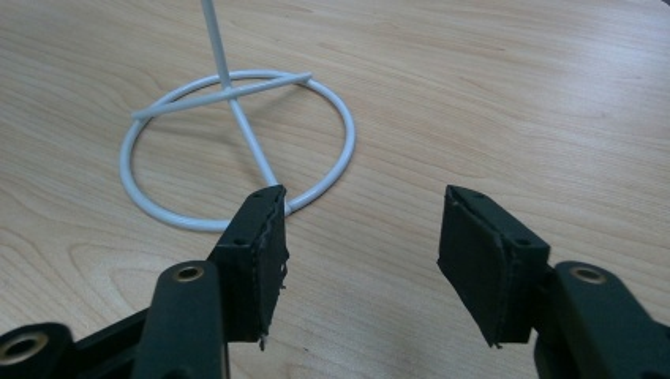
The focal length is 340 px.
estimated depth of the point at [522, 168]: 0.192 m
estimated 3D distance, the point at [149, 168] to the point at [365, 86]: 0.149 m
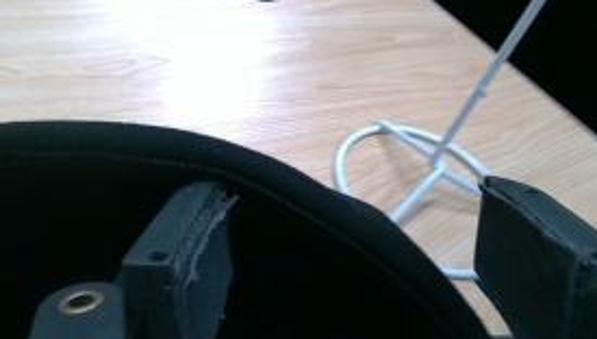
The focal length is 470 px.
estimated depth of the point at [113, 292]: 0.066 m
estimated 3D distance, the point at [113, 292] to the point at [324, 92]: 0.332 m
